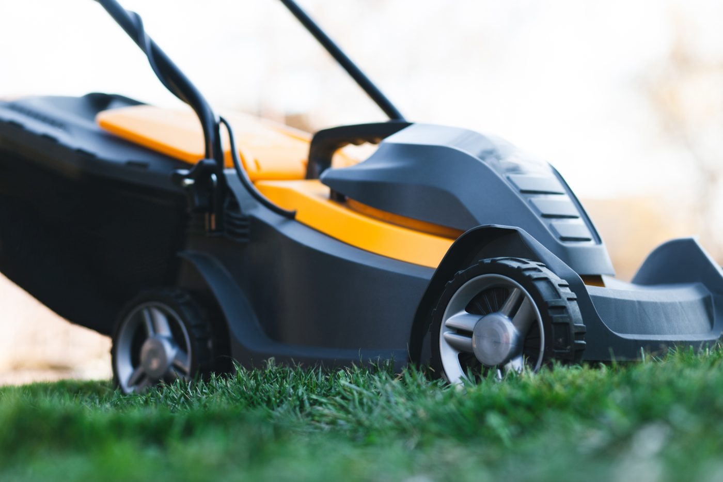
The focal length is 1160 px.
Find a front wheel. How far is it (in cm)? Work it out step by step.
Pixel: (504, 320)
Opposite edges: (431, 334), (578, 307)
Span in the image = sqrt((578 - 431)^2 + (334 - 307)^2) = 149 px
True span: about 15.8 cm
Depth = focal length * true span / span in the image = 1160 * 15.8 / 149 = 123.0 cm
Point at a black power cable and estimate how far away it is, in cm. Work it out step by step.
Pixel: (248, 180)
Opposite edges: (218, 118), (289, 218)
Span in the image = sqrt((289 - 218)^2 + (218 - 118)^2) = 123 px
True span: about 16.7 cm
Depth = focal length * true span / span in the image = 1160 * 16.7 / 123 = 157.5 cm
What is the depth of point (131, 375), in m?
1.62
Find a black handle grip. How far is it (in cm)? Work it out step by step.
Pixel: (345, 138)
Opposite edges: (309, 158), (410, 122)
Span in the image = sqrt((410 - 309)^2 + (158 - 122)^2) = 107 px
True span: about 15.3 cm
Depth = focal length * true span / span in the image = 1160 * 15.3 / 107 = 165.9 cm
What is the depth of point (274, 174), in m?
1.66
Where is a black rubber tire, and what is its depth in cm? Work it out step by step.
Pixel: (542, 297)
Opposite edges: (441, 294), (581, 317)
Span in the image = sqrt((581 - 441)^2 + (317 - 294)^2) = 142 px
True span: about 14.7 cm
Depth = focal length * true span / span in the image = 1160 * 14.7 / 142 = 120.1 cm
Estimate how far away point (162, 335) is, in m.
1.58
